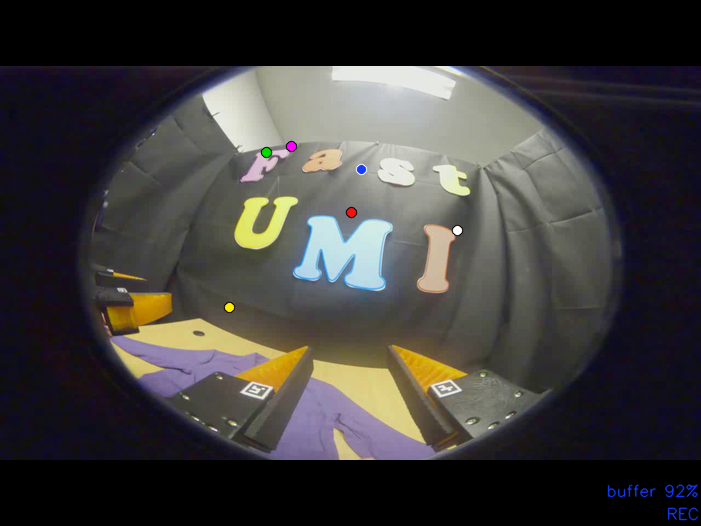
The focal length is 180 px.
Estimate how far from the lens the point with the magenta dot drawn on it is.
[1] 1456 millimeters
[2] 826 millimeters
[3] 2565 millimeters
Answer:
2
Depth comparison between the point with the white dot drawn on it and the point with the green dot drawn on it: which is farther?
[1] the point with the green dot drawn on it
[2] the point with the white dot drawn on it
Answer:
1
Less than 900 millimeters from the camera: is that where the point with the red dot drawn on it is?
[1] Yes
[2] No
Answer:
1
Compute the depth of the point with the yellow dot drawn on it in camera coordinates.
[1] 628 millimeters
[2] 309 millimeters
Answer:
1
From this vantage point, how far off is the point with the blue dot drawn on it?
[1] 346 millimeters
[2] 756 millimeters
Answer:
2
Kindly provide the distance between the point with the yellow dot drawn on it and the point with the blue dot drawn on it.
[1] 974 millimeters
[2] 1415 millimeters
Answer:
1
